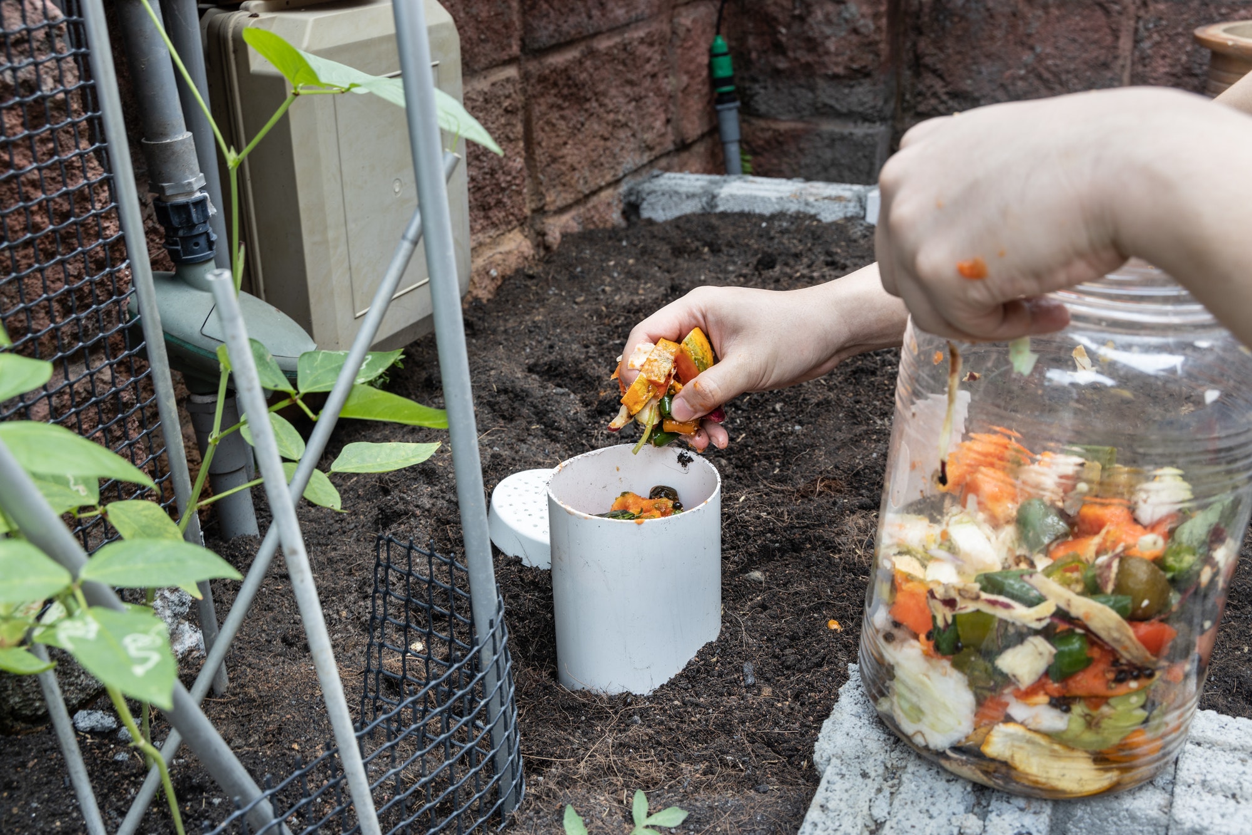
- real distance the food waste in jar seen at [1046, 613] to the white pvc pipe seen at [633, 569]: 272 millimetres
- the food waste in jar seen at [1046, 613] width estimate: 204 millimetres
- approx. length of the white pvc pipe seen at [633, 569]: 160 millimetres
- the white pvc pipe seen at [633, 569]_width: 109 millimetres
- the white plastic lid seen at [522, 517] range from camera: 1201 millimetres
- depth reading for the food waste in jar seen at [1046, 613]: 849 millimetres
